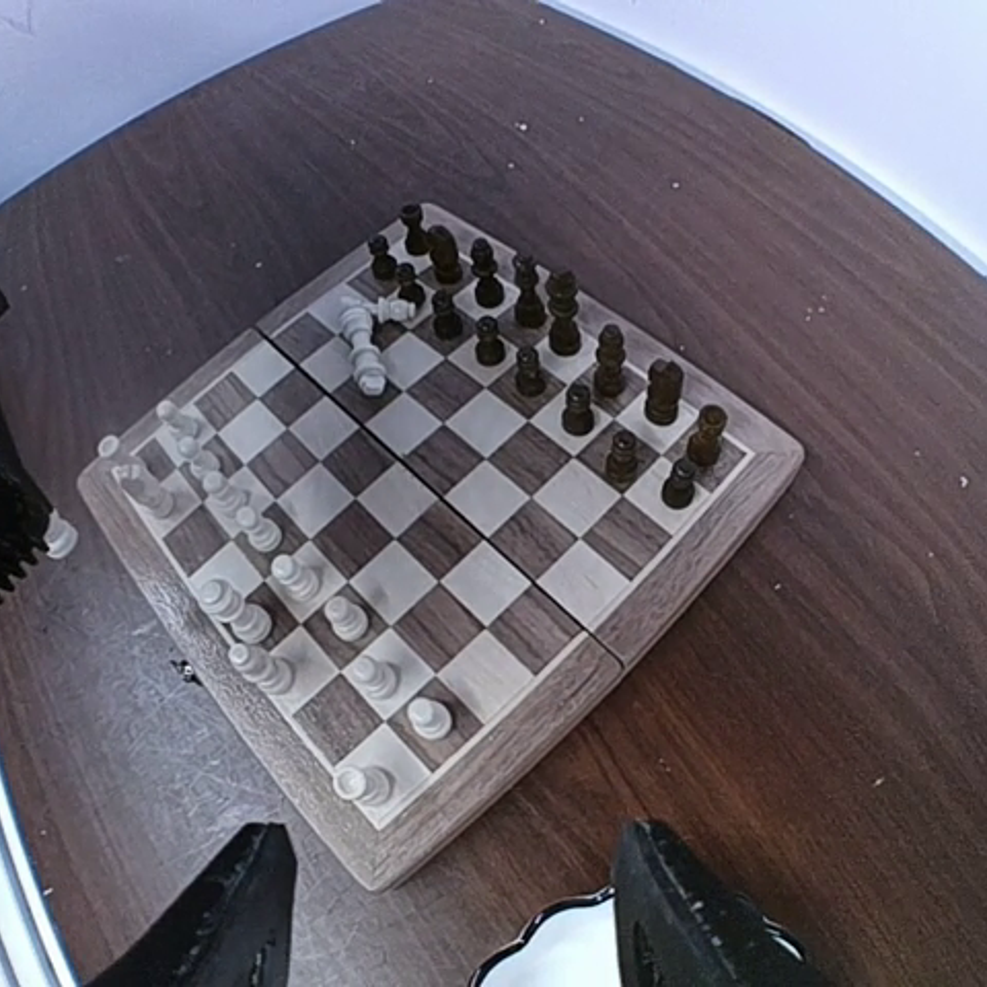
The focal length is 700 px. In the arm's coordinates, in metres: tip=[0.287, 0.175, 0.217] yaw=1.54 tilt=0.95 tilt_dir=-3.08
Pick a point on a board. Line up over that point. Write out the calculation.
Board: pixel (517, 580)
Spot straight below the gripper: (519, 858)
Gap right in the image ~ 0.005 m
Gap up in the image ~ 0.119 m
Image right, in the arm's axes = (cos(yaw), sin(yaw)) = (cos(1.54), sin(1.54)) = (0.031, 1.000)
Image up, in the arm's axes = (-sin(yaw), cos(yaw)) = (-1.000, 0.031)
Move = gap right * image right + gap up * image up = 0.005 * (0.031, 1.000) + 0.119 * (-1.000, 0.031) = (-0.119, 0.009) m
Goal = tip + move = (0.287, 0.175) + (-0.119, 0.009) = (0.168, 0.184) m
Distance to move = sqrt((-0.119)**2 + 0.009**2) = 0.119 m
Lined up to begin with (within 0.02 m)? 0.119 >= 0.02, so no
